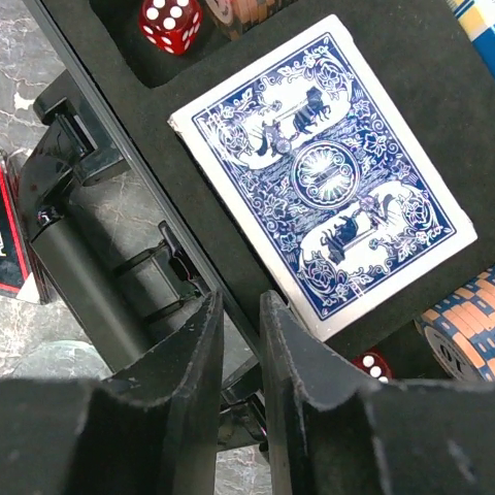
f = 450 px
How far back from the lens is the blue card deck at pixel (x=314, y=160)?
~0.146 m.
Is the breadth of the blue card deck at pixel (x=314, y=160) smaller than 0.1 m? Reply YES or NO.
YES.
